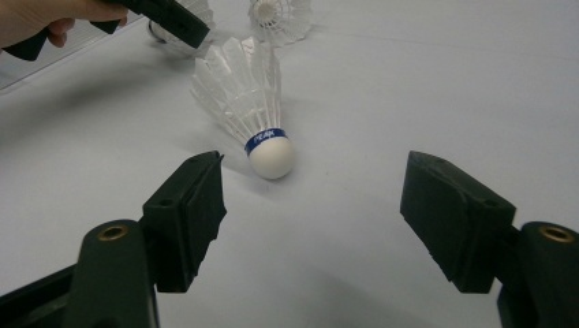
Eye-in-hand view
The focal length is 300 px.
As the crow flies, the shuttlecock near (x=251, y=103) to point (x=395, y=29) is 20.0 cm.
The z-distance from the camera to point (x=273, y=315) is 12.4 cm.
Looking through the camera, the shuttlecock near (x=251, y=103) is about 17.0 cm away.
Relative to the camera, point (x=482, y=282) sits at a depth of 7.1 cm.
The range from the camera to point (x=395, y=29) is 29.1 cm.
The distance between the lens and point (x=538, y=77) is 21.4 cm.
